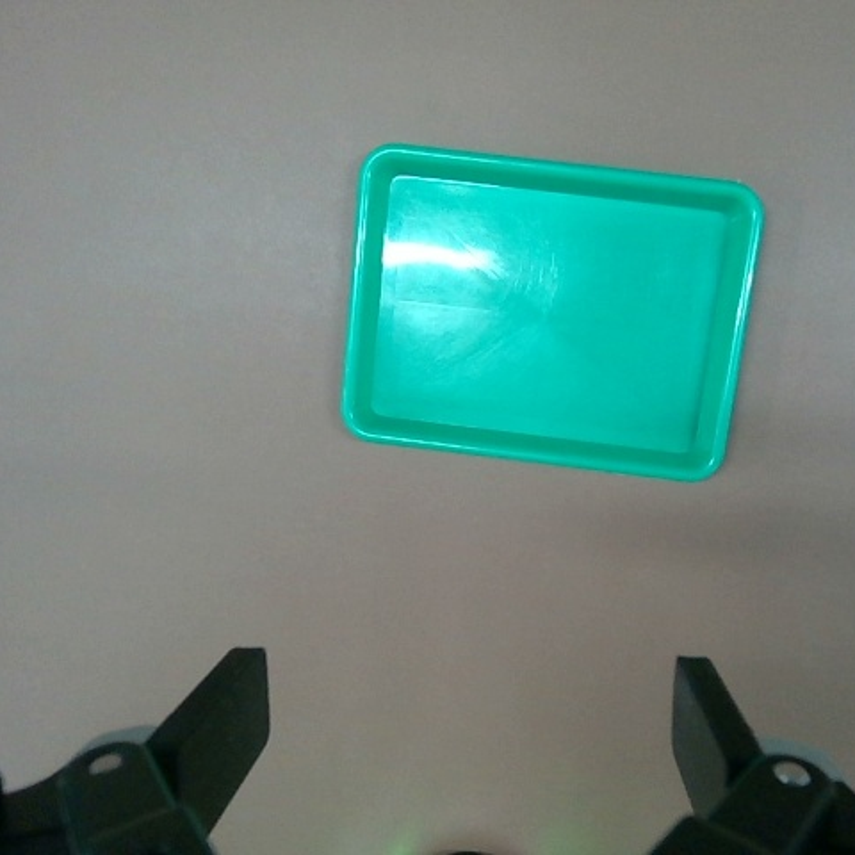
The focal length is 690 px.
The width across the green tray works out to 0.335 m.
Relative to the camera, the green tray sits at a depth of 0.609 m.
